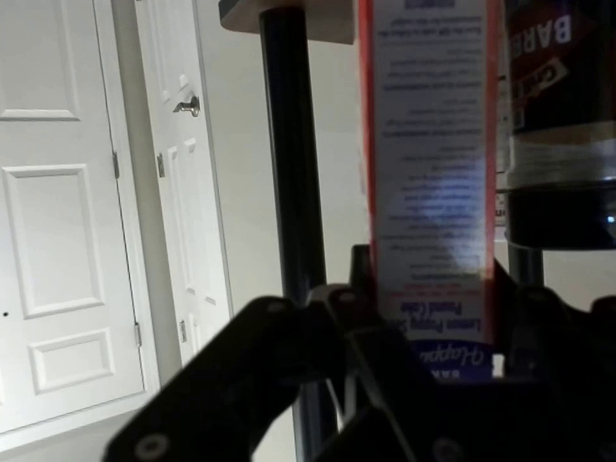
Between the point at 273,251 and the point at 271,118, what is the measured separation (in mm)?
1009

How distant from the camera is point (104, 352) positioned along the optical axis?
2.083 metres

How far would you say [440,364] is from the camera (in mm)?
141

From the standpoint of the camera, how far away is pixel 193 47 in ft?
4.991

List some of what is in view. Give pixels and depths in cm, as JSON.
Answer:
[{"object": "black-capped jar", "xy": [586, 147], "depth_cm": 15.3}]

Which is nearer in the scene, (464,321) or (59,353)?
(464,321)

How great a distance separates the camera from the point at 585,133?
153mm

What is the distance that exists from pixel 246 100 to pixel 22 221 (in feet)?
3.887

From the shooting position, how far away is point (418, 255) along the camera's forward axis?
137 mm

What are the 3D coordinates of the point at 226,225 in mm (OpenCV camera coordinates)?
(-255, -17, 1510)

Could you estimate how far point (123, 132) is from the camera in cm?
208.7

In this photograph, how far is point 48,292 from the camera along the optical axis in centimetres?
197.7

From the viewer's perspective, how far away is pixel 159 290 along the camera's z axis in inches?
86.03

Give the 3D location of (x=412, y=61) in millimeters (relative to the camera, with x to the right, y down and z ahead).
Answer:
(29, -47, 130)

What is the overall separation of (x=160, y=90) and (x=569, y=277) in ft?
5.771

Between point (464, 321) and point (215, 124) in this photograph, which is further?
point (215, 124)

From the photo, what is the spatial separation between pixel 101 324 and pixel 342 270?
1.482 metres

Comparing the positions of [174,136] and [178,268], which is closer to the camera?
[174,136]
